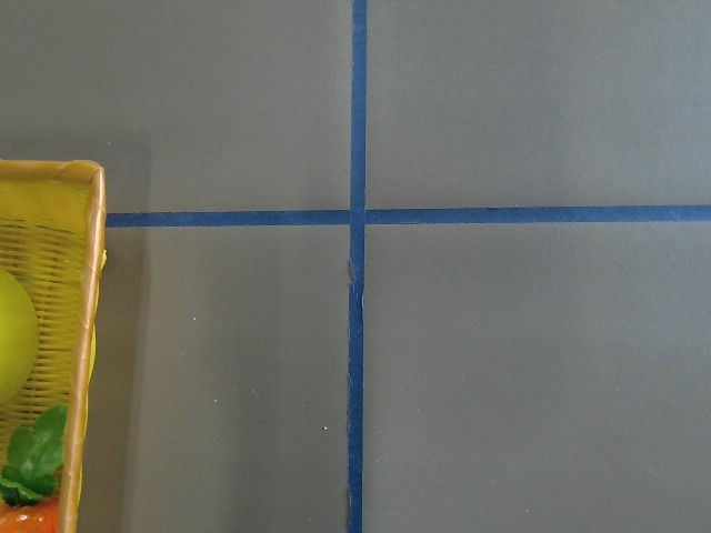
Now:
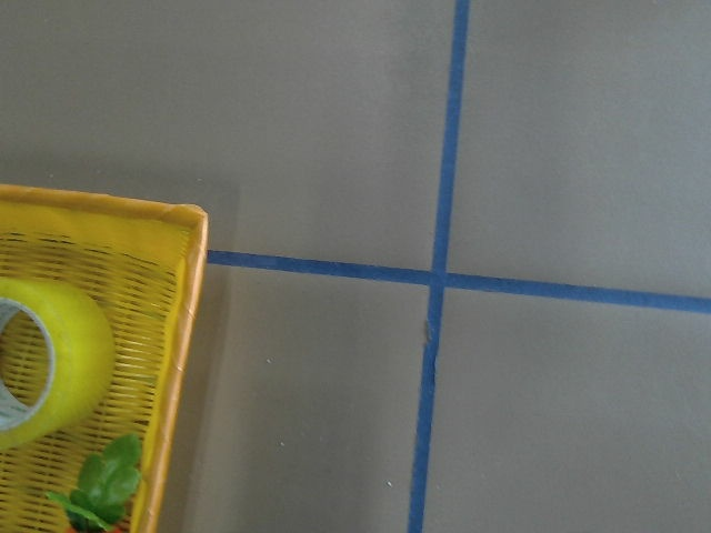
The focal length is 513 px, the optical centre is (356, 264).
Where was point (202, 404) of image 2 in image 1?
[132, 369]
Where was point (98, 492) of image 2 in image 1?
[30, 465]
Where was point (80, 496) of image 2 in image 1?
[12, 471]
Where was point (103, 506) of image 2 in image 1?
[36, 478]
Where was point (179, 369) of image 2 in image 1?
[86, 327]
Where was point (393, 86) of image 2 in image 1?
[296, 25]
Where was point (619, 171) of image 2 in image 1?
[532, 87]
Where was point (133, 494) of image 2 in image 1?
[66, 464]
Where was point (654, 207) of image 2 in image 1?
[571, 119]
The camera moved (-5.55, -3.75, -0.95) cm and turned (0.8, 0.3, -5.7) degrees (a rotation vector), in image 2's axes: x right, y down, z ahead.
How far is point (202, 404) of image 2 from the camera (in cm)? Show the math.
Match in image 1: (132, 369)
Lens distortion: small
With the camera's turn undone = (132, 369) rotated by (-0.8, -0.3, 5.7) degrees = (118, 354)
Parallax in x = 118 − 202 = -84 px
Pixels from centre = 118 − 356 = -238 px
Depth = (focal length × move right − pixels from centre × move ahead) / parallax = (513 × (-5.55) − (-238) × (-0.95)) / (-84) = (-2847.15 − 226.1) / (-84) = -3073.25 / (-84) = 36.6 cm
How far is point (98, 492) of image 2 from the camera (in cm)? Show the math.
Match in image 1: (30, 465)
Lens distortion: small
With the camera's turn undone = (30, 465) rotated by (-0.8, -0.3, 5.7) degrees = (6, 440)
Parallax in x = 6 − 98 = -92 px
Pixels from centre = 6 − 356 = -350 px
Depth = (focal length × move right − pixels from centre × move ahead) / parallax = (513 × (-5.55) − (-350) × (-0.95)) / (-92) = (-2847.15 − 332.5) / (-92) = -3179.65 / (-92) = 34.6 cm
